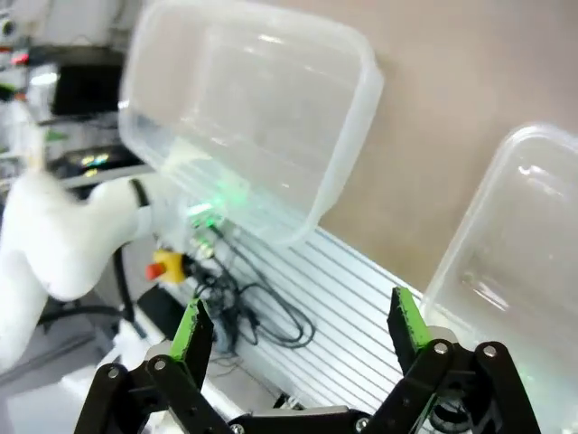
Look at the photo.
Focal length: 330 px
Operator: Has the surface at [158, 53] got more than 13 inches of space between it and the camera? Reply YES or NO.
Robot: YES.
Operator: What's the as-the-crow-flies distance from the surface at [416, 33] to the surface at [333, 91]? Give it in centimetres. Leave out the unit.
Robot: 11.3
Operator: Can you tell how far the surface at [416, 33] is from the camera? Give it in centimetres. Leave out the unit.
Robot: 27.6
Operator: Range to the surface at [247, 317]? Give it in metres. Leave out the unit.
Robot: 0.692
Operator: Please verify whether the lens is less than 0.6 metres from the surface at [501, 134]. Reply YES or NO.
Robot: YES.
